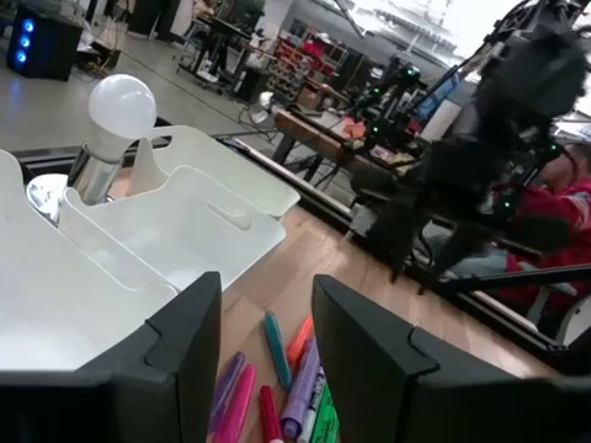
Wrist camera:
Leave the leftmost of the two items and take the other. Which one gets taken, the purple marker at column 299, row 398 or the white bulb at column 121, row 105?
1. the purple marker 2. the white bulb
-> 1. the purple marker
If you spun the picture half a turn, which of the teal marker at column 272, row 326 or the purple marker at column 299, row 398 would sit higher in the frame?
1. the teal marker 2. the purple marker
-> 2. the purple marker
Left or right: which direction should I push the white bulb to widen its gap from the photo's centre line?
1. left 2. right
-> 1. left
